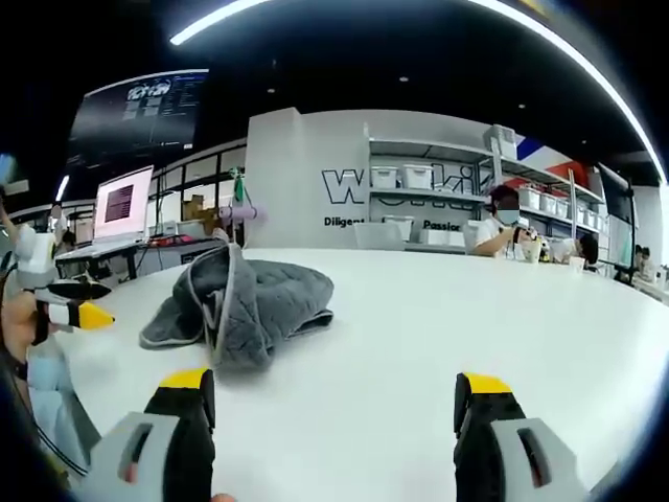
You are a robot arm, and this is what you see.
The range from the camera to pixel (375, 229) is 164 cm.
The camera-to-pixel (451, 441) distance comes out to 11 cm.
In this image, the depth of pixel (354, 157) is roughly 261 cm.
